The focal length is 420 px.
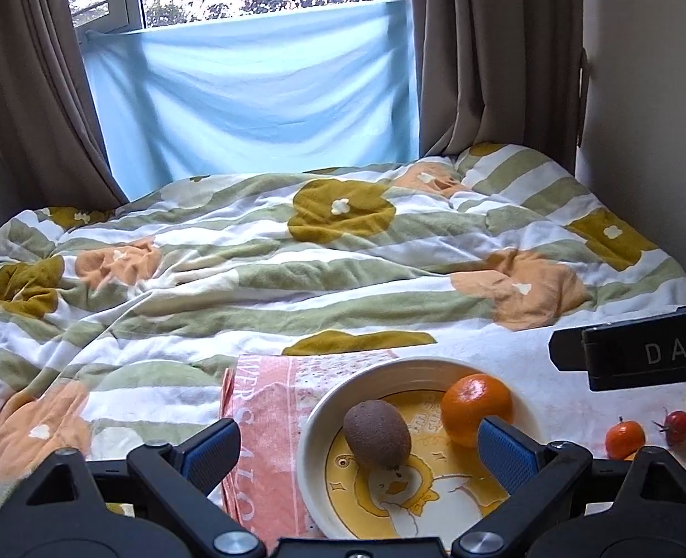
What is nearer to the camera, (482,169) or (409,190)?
(409,190)

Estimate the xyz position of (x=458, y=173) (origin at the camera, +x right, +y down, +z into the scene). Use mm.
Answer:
(362, -342, 1265)

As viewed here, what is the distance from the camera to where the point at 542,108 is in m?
1.297

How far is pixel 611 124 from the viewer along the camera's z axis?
1141 millimetres

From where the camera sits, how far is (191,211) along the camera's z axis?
1.147 m

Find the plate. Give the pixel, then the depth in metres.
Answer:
(310, 444), 0.306 metres

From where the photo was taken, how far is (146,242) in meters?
0.990

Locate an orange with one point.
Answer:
(477, 410)

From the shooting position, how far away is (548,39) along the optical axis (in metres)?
1.145

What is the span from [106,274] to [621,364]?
40.19 inches

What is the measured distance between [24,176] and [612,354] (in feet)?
5.508

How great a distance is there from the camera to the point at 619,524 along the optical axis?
5.3cm

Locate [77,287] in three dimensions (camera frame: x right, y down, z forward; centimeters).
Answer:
(-63.0, 0.1, 84.3)

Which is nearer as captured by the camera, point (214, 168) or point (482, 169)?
point (482, 169)

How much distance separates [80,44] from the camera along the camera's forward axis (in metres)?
1.097

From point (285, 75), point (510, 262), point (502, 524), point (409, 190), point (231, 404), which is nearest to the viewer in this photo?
point (502, 524)

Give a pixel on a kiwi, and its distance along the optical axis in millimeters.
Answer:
(377, 434), 296 millimeters

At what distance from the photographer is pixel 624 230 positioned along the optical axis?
875mm

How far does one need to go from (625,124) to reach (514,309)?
35.88 inches

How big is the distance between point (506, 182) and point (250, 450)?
106.3cm
